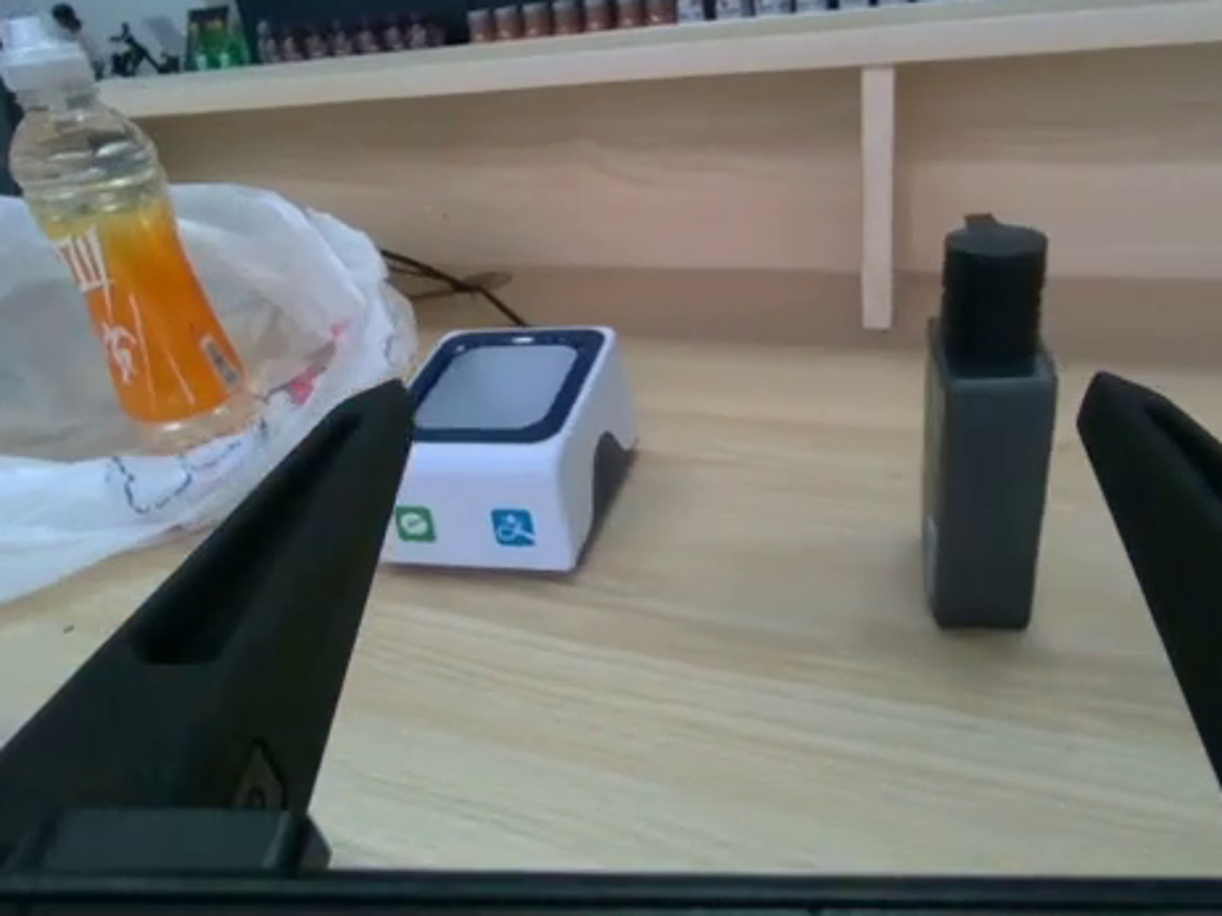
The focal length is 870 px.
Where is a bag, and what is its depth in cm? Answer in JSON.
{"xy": [1, 484], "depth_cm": 41.6}
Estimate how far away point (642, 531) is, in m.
0.386
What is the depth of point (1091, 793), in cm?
25.3
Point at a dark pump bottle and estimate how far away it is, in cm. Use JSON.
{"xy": [988, 360], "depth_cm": 27.3}
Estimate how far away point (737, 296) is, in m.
0.605
